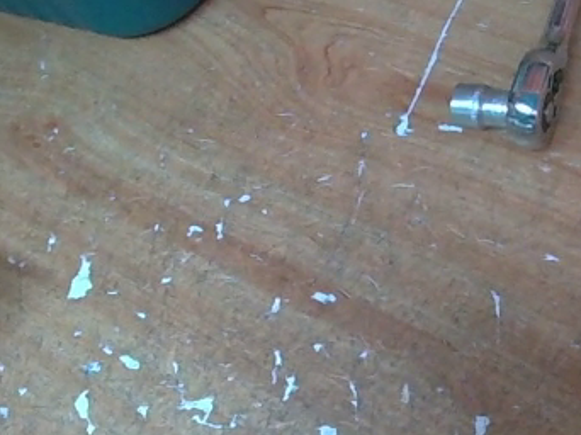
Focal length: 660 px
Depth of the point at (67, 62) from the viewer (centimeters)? 33.8
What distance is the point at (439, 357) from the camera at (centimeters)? 21.9
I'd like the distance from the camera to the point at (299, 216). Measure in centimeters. 26.1
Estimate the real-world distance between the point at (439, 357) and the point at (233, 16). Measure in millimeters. 190
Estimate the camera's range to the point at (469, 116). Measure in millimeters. 247
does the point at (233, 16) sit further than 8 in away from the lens yes
